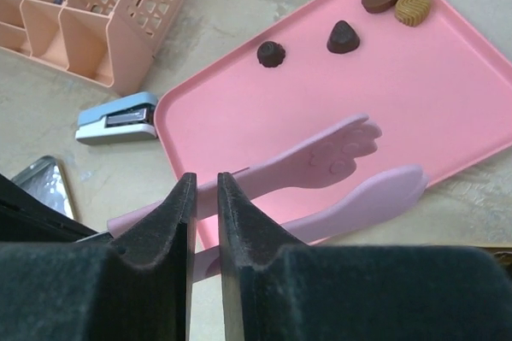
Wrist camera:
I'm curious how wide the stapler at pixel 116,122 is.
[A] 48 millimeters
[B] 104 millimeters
A
